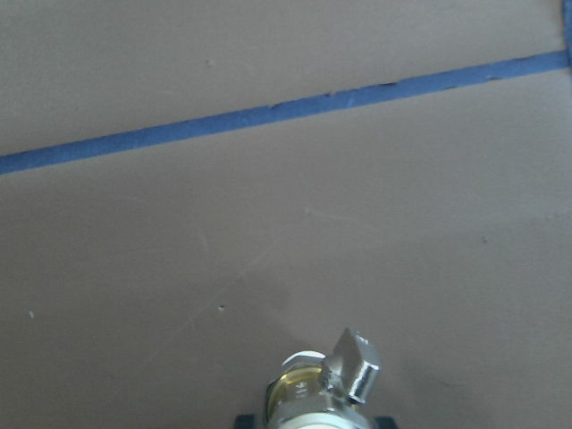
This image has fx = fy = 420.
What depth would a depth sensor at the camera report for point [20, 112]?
approximately 22.7 cm
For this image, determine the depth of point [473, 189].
approximately 22.5 cm
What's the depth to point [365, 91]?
approximately 22.7 cm
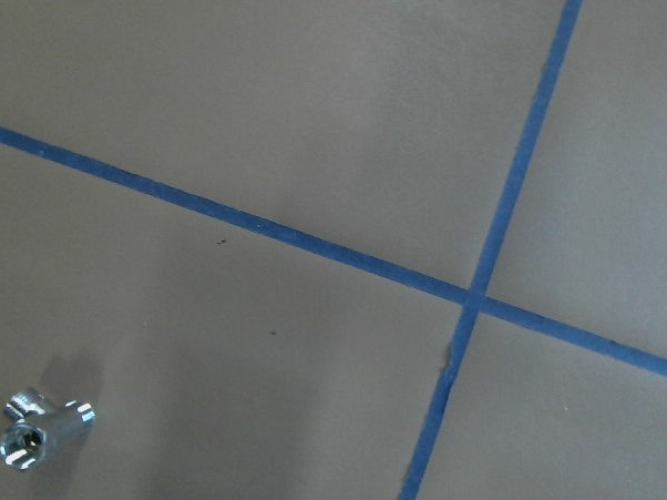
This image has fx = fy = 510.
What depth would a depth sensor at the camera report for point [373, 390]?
approximately 31.7 cm
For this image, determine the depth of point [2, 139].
approximately 33.0 cm
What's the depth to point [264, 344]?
approximately 32.0 cm
